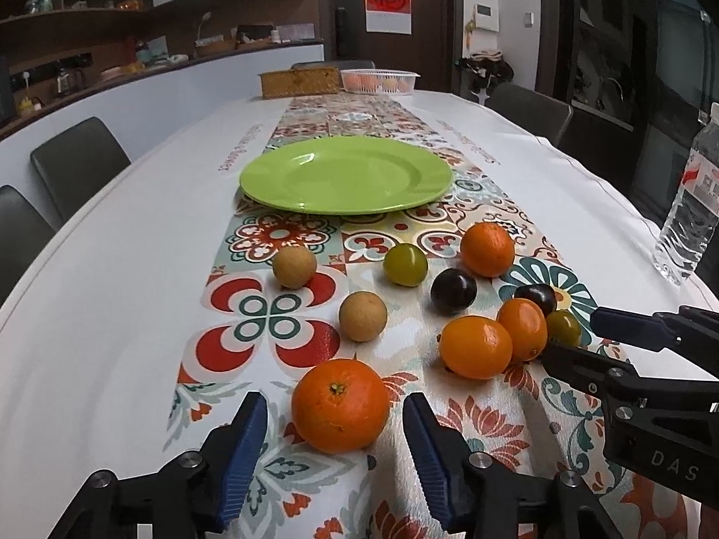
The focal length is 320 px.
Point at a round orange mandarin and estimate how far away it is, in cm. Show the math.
Position in the image: (341, 406)
Edge pixels: (291, 411), (390, 400)
Span in the image = sqrt((390 - 291)^2 + (411 - 400)^2) = 100 px
Real span ≈ 4.0 cm
Depth = focal length * real span / span in the image = 320 * 4.0 / 100 = 12.8 cm
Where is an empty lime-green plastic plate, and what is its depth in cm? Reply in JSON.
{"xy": [346, 174], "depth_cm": 32.0}
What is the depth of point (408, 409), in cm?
11.2
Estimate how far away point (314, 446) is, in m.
0.124
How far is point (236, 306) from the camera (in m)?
0.198
